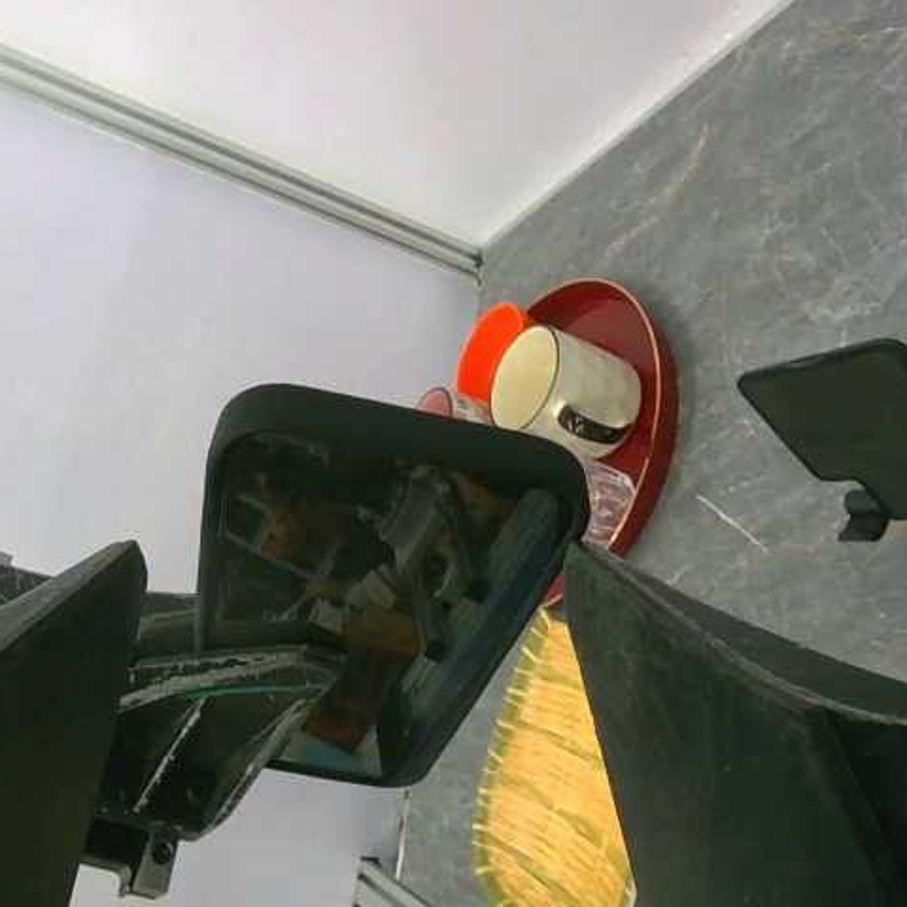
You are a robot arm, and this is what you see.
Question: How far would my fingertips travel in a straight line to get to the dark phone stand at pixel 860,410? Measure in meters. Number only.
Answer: 0.24

